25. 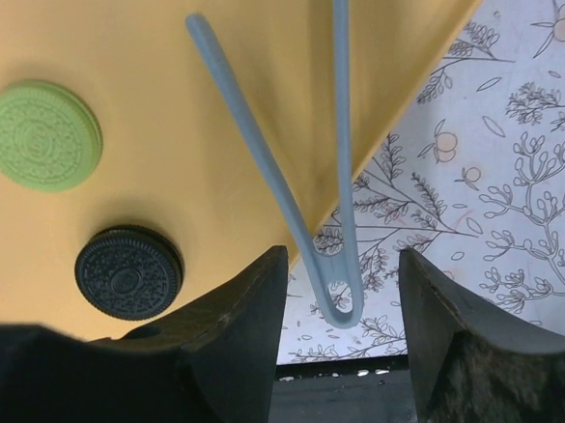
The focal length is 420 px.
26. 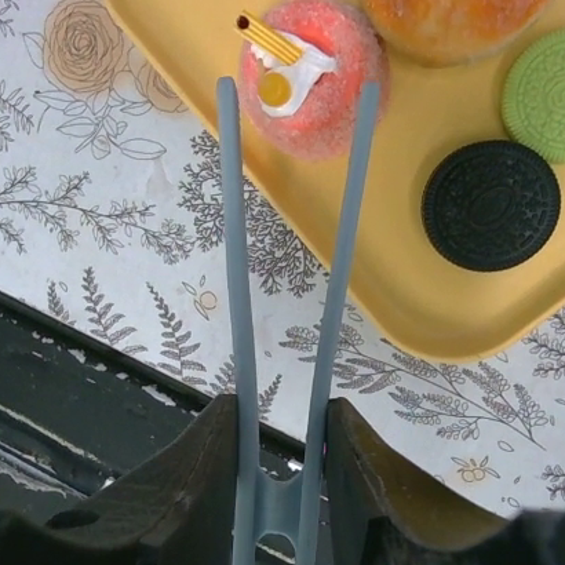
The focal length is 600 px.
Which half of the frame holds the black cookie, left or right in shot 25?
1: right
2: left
2

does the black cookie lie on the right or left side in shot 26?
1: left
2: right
2

